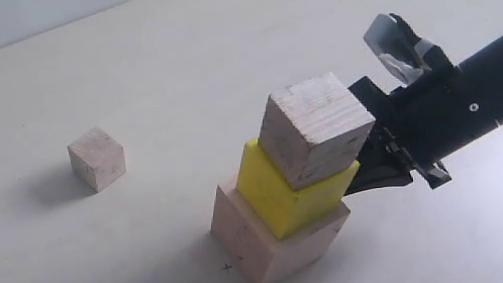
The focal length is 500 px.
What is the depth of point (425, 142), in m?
0.375
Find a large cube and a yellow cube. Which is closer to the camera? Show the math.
Large cube: pixel (265, 259), depth ≈ 40.7 cm
Yellow cube: pixel (287, 210), depth ≈ 35.6 cm
Compare the depths: 35.6 < 40.7
Closer: yellow cube
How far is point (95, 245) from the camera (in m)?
0.471
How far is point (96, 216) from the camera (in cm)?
48.7
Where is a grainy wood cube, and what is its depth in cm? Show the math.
Location: (96, 155)
Opposite edges: (81, 137), (114, 180)
Size in pixels = √((114 - 81)² + (180 - 137)²) = 54 px
Physical size ≈ 5.3 cm
Distance = focal length × physical size / size in pixels = 500 × 5.3 / 54 = 49.1 cm
